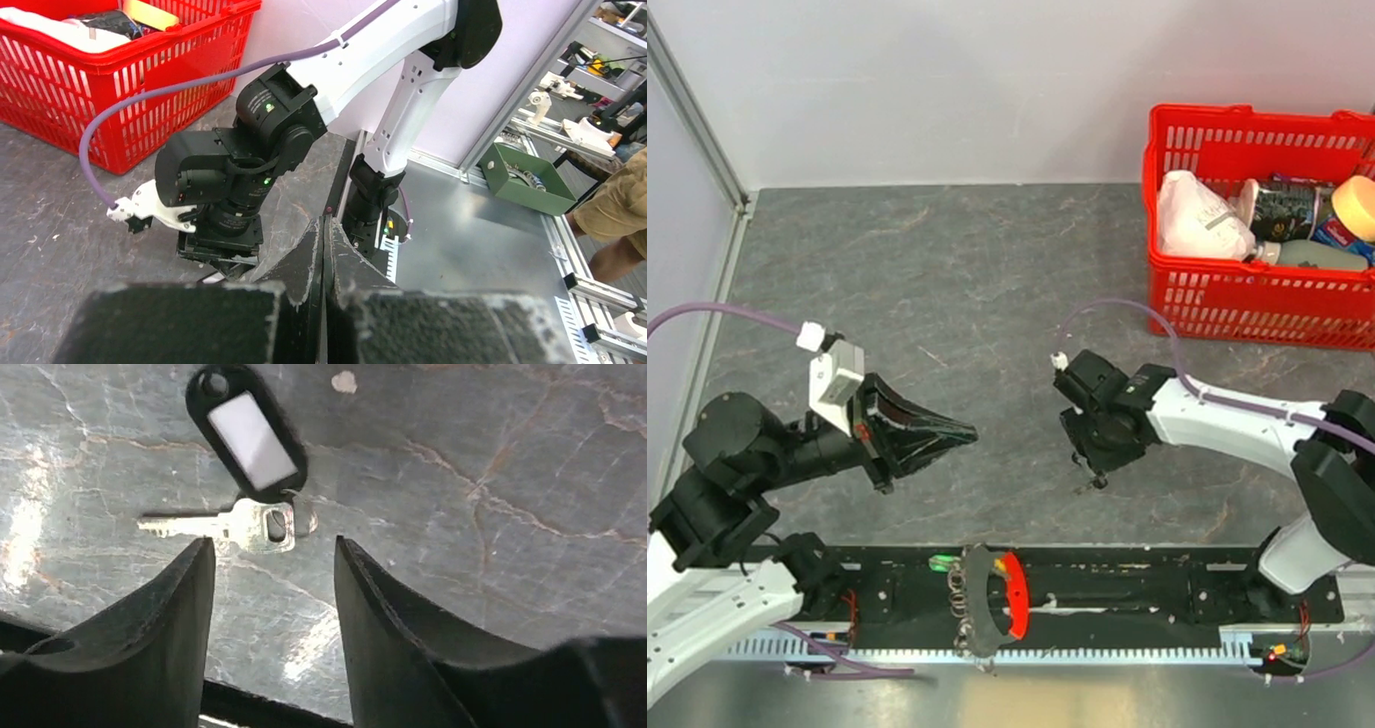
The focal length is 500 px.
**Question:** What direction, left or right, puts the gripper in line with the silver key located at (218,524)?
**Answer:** left

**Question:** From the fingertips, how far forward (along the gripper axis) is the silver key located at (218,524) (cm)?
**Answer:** 1.8 cm

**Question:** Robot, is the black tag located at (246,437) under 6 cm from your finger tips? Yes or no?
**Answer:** yes

